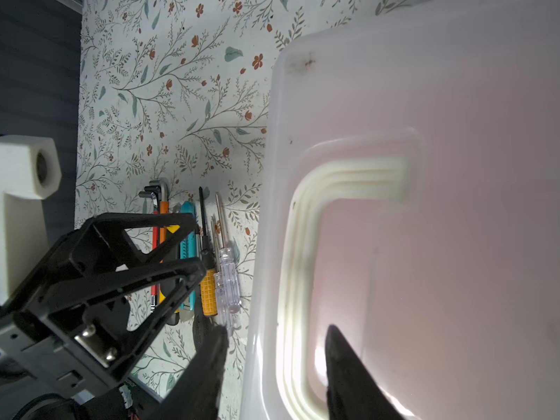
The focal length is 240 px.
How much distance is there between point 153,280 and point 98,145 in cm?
48.1

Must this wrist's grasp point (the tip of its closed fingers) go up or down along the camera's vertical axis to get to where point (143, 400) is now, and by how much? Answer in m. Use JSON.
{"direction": "down", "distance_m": 0.249}

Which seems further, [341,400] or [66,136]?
[66,136]

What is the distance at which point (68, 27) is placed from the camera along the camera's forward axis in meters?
0.544

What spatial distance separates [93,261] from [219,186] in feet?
0.539

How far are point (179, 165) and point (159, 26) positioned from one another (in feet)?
0.738

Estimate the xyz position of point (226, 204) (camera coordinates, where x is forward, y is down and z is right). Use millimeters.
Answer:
(309, -7, -71)

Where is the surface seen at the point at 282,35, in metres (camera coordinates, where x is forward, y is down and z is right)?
(0.265, -0.187, 0.002)

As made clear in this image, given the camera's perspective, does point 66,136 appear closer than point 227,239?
No

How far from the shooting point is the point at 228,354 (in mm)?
309

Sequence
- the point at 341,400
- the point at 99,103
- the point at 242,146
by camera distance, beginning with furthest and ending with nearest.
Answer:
the point at 99,103 → the point at 242,146 → the point at 341,400

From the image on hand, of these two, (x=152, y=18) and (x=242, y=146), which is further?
(x=152, y=18)

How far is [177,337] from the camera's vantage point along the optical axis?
361 mm

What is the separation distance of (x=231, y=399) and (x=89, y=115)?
582mm

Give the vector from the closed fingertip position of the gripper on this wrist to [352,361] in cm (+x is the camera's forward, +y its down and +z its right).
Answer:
(-2.2, -0.5, 2.5)

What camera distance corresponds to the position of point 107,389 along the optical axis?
0.141 metres

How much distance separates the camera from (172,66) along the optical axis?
1.189ft

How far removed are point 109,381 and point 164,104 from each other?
1.164ft

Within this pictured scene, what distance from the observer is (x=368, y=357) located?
0.207 meters

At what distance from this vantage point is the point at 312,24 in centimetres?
24.7

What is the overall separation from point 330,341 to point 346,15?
0.270m

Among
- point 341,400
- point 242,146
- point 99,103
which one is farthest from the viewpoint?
point 99,103

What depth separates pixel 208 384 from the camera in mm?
72

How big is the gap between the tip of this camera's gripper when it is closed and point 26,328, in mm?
134

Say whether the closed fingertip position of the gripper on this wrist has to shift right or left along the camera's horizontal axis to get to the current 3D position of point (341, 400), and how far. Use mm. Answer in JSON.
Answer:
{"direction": "right", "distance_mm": 22}

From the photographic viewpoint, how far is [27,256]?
14.6cm

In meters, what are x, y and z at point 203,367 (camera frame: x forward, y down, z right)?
(0.071, 0.044, -0.023)
